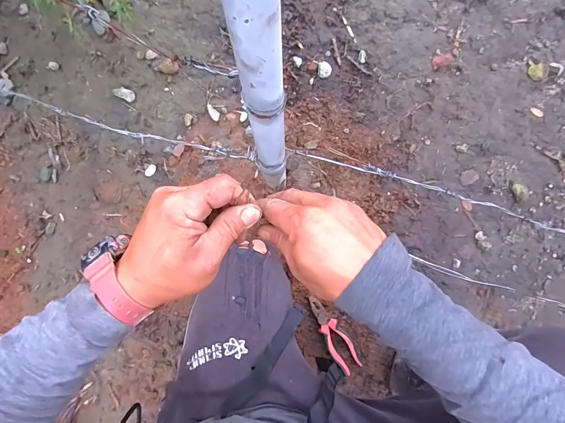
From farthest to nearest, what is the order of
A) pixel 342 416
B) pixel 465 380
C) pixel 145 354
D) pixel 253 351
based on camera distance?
pixel 145 354 → pixel 253 351 → pixel 342 416 → pixel 465 380

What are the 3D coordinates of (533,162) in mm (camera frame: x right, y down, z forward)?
(596, -117, 813)

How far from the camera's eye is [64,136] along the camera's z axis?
797 millimetres

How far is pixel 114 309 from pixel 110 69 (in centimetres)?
71.0

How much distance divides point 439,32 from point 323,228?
0.788m

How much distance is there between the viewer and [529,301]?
0.798 metres

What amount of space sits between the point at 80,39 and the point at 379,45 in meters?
0.686

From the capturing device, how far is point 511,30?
0.820 m

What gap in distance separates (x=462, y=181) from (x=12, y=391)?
0.867 meters

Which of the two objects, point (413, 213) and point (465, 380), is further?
point (413, 213)

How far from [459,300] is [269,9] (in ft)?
2.586

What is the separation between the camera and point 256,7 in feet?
0.851

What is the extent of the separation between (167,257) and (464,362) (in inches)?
8.70

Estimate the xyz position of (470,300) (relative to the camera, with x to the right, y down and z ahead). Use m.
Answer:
(0.445, 0.210, 0.810)

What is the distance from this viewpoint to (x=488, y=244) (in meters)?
0.804

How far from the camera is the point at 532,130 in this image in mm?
817

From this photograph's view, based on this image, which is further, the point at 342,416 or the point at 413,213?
the point at 413,213

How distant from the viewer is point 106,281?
26.1 centimetres

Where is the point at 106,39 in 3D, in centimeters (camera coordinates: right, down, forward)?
(-40.5, -39.6, 78.4)

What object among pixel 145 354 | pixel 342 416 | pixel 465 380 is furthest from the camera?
pixel 145 354

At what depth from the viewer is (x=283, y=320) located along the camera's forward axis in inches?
23.24

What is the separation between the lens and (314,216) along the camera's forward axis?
26.6 cm

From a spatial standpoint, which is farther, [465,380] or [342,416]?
[342,416]
